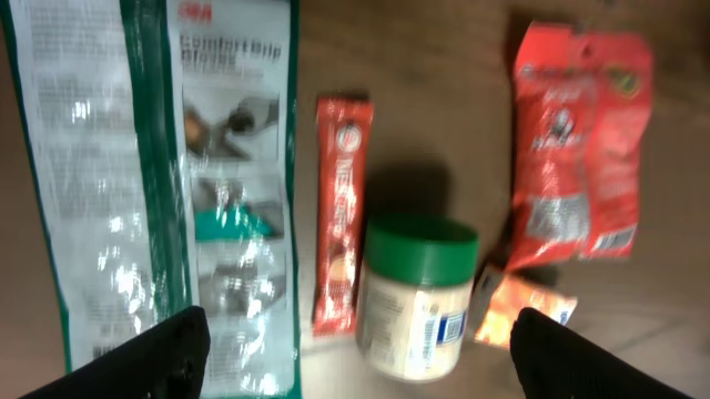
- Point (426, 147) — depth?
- 238 millimeters.
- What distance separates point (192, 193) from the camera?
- 196 millimeters.
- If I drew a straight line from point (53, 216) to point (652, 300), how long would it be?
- 457 millimeters.
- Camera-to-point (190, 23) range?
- 177 millimeters.
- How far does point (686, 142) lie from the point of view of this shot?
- 289 millimeters.
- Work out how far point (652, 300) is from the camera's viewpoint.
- 325 millimeters.
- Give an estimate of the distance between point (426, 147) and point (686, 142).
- 227 millimeters.
